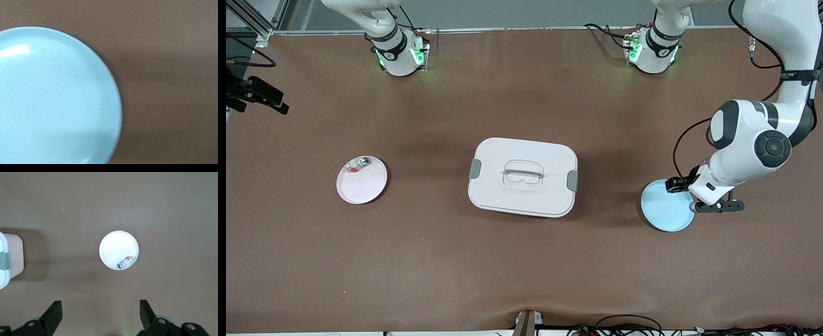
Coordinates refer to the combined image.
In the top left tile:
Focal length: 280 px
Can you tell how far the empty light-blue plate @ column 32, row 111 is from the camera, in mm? 297 mm
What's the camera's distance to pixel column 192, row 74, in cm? 32.6 cm
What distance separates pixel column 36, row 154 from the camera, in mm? 303 mm
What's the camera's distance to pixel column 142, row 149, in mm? 328 mm
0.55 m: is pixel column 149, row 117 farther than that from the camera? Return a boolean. false
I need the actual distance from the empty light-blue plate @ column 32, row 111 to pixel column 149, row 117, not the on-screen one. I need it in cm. 13.0 cm
